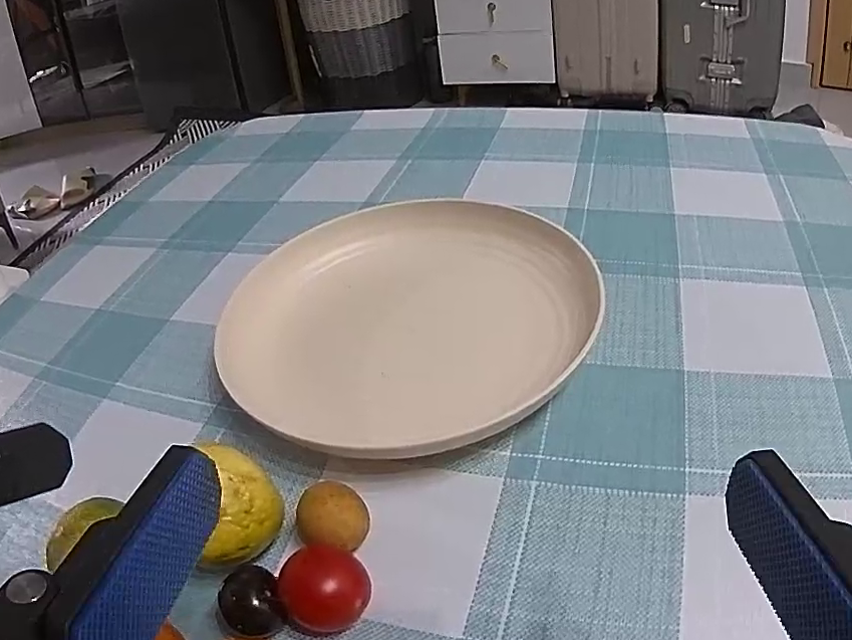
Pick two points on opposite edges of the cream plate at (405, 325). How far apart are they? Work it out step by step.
Actual size ≈ 19.1 cm
Opposite edges: (217, 378), (604, 281)
Size in pixels = √((604 - 217)² + (378 - 281)²) = 399 px
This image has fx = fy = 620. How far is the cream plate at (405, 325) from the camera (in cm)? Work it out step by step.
Distance from the camera = focal length · actual size / size in pixels = 620 · 19.1 / 399 = 29.7 cm
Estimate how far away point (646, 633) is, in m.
0.180
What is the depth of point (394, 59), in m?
1.795
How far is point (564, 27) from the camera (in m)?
1.590
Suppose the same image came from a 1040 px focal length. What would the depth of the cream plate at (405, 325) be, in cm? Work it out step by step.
Distance from the camera = focal length · actual size / size in pixels = 1040 · 19.1 / 399 = 49.8 cm
